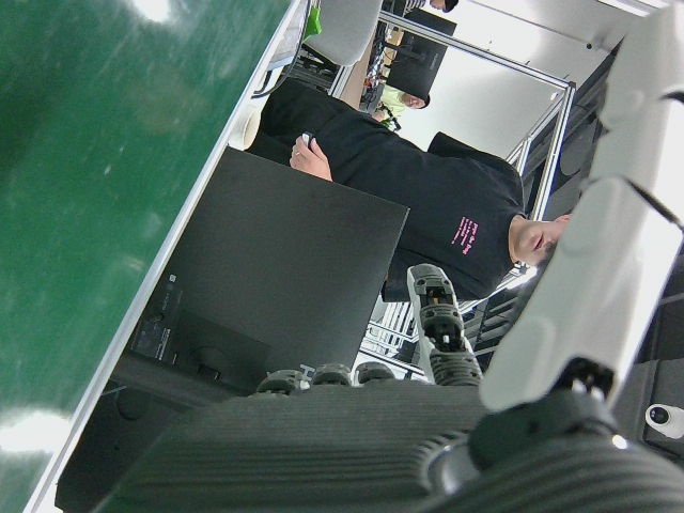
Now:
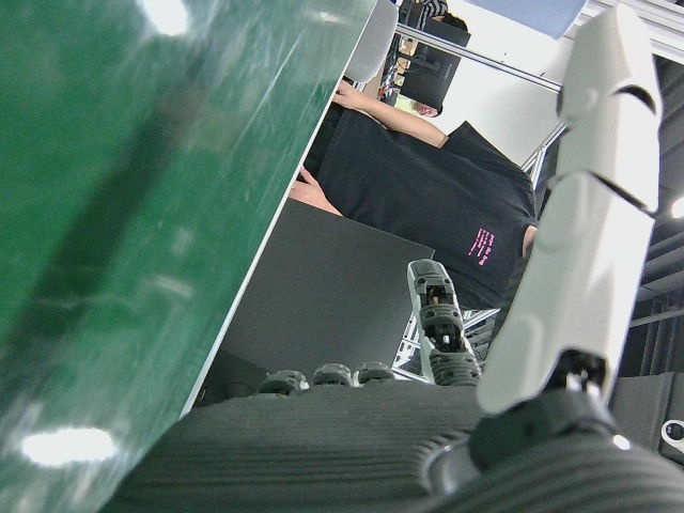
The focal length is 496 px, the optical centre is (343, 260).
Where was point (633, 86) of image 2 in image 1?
moved
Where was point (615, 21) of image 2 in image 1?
moved
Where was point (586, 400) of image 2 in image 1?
on the gripper
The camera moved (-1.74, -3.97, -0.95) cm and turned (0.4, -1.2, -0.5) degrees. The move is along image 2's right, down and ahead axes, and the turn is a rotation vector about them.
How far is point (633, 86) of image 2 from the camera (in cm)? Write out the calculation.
Match in image 1: it moved, so can't triangulate
Depth ≈ 8.1 cm
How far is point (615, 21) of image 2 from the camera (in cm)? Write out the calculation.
Match in image 1: it moved, so can't triangulate
Depth ≈ 8.7 cm
